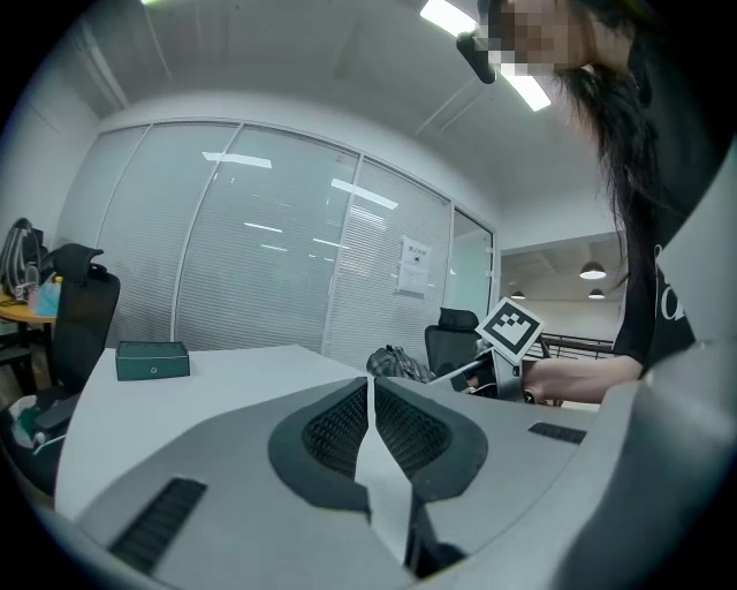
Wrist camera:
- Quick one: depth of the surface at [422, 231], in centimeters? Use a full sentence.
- From where the picture was taken, the surface at [422, 231] is about 149.2 centimeters away.
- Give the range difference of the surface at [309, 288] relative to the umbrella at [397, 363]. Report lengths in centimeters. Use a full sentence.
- Along the depth axis, the surface at [309, 288] lies beyond the umbrella at [397, 363] by 90.1 centimeters.
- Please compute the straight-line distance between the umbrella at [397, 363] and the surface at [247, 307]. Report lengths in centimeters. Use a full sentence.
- A string stretched from the umbrella at [397, 363] to the surface at [247, 307] would measure 110.7 centimeters.
